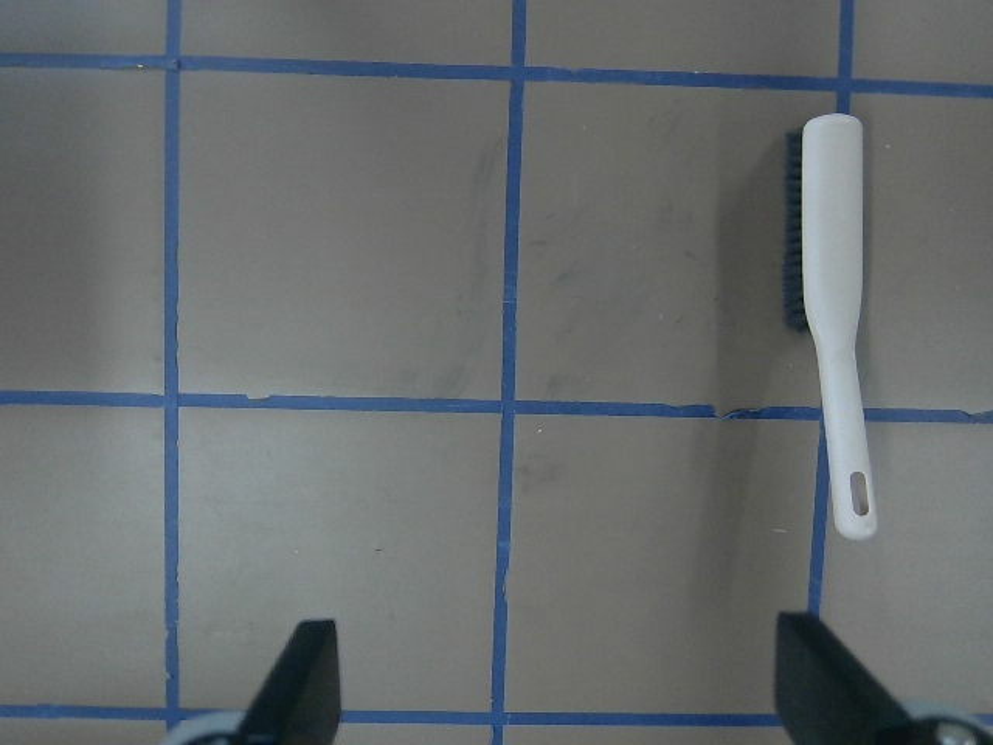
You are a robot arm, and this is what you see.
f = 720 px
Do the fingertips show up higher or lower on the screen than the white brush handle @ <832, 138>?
lower
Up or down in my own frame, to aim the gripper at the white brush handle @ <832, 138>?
up
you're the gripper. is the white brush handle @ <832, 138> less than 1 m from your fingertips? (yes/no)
yes
